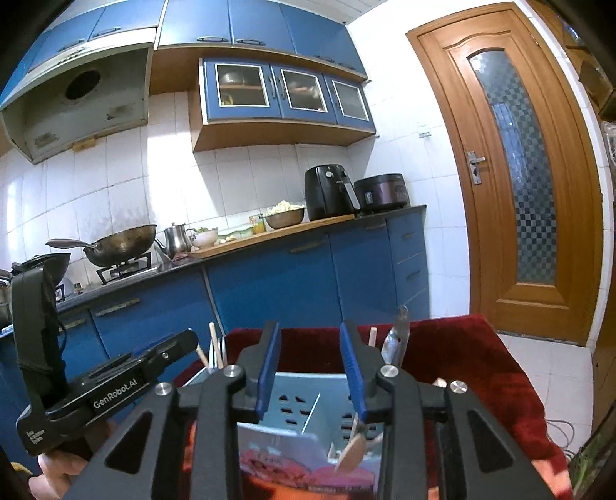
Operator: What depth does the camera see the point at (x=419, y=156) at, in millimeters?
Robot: 1193 millimeters.
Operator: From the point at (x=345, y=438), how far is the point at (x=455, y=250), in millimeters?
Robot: 1327 millimeters.
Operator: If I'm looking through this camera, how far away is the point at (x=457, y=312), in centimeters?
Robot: 127.1 centimeters.
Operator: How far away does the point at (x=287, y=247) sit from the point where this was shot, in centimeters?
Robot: 78.5 centimeters.
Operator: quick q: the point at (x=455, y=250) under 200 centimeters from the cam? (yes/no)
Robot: Yes.
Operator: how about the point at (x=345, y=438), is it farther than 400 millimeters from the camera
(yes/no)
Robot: No.
